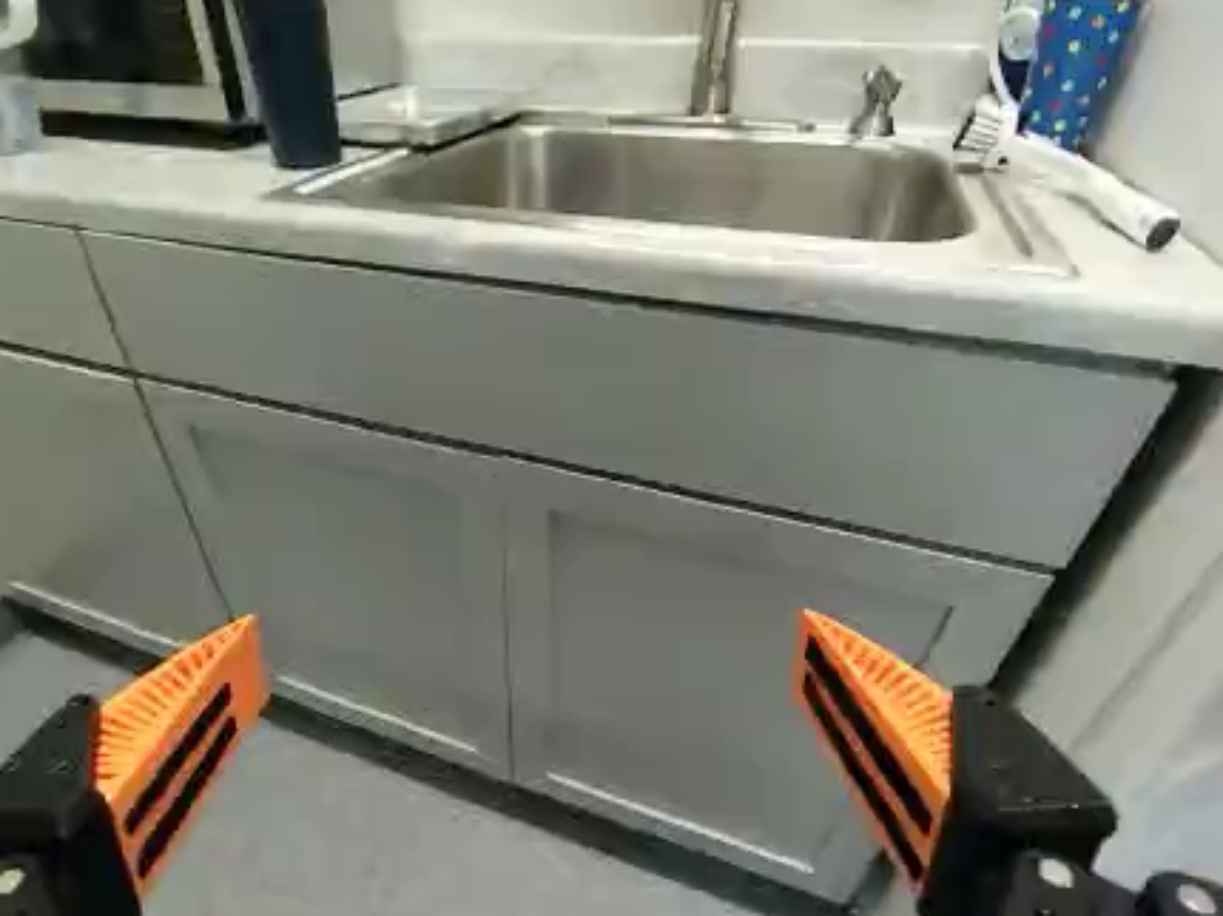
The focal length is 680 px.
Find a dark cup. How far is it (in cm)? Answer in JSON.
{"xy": [280, 7], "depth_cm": 63.9}
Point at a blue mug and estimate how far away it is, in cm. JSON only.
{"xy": [1087, 27], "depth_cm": 65.3}
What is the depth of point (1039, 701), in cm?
55.8
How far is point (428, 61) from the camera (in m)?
1.05
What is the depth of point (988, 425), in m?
0.47
